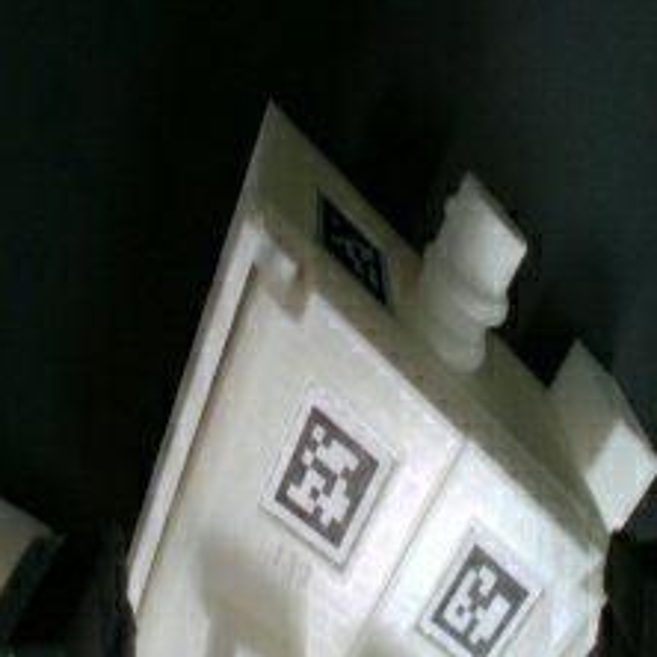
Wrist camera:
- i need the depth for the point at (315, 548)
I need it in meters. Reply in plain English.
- The camera is 0.126 metres from the point at (315, 548).
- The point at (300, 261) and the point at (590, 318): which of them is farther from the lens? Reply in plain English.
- It would be the point at (590, 318).
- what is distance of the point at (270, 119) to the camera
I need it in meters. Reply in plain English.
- Around 0.141 metres.
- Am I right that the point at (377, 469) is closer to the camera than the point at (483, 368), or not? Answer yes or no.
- Yes.
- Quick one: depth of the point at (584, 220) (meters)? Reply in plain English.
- Maybe 0.163 metres.
